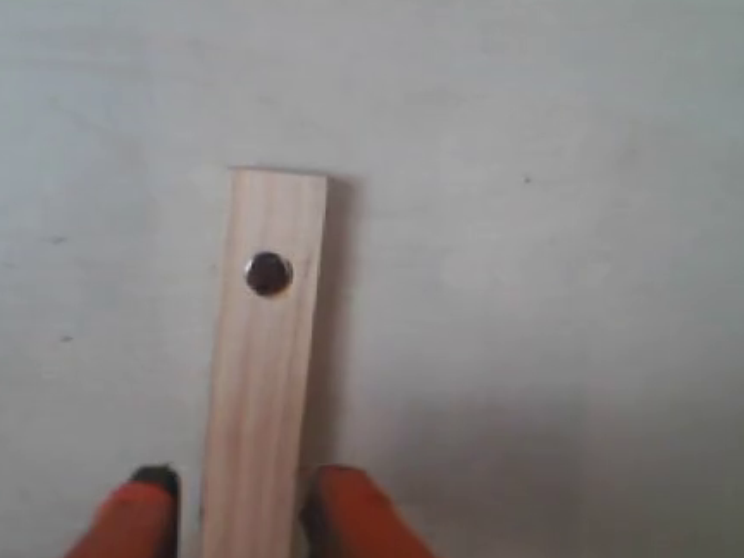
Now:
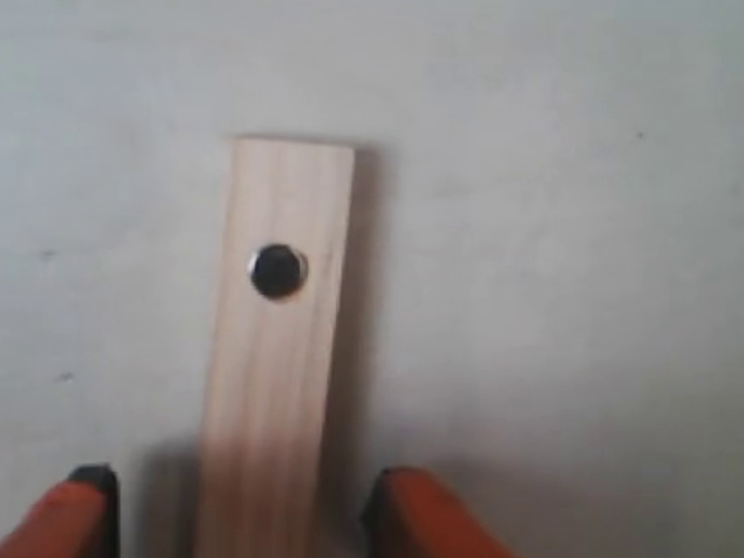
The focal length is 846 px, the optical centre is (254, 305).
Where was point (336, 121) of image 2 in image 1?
[321, 159]
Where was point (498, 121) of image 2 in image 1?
[447, 167]
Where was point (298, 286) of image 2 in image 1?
[284, 286]
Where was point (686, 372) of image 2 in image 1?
[585, 375]
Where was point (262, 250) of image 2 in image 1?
[256, 257]
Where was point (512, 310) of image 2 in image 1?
[450, 316]
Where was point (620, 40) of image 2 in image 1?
[544, 111]
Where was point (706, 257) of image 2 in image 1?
[605, 284]
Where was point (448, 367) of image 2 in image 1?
[398, 358]
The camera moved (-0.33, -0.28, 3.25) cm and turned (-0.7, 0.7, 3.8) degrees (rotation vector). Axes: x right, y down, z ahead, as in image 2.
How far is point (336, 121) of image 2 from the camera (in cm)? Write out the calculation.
Match in image 1: (321, 159)
Lens distortion: small
Without the rotation = (321, 159) rotated by (0.7, -0.7, -3.8) degrees = (301, 145)
Disparity in x = 301 - 336 = -35 px
Pixels from centre = 301 - 254 = 47 px
Depth = (focal length × move right - pixels from centre × move ahead) / disparity = (846 × (-0.33) - 47 × 3.25) / (-35) = (-279.18 - 152.75) / (-35) = -431.93 / (-35) = 12.3 cm
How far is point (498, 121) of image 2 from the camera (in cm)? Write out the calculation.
Match in image 1: (447, 167)
Lens distortion: small
Without the rotation = (447, 167) rotated by (0.7, -0.7, -3.8) degrees = (427, 145)
Disparity in x = 427 - 498 = -71 px
Pixels from centre = 427 - 254 = 173 px
Depth = (focal length × move right - pixels from centre × move ahead) / disparity = (846 × (-0.33) - 173 × 3.25) / (-71) = (-279.18 - 562.25) / (-71) = -841.43 / (-71) = 11.9 cm
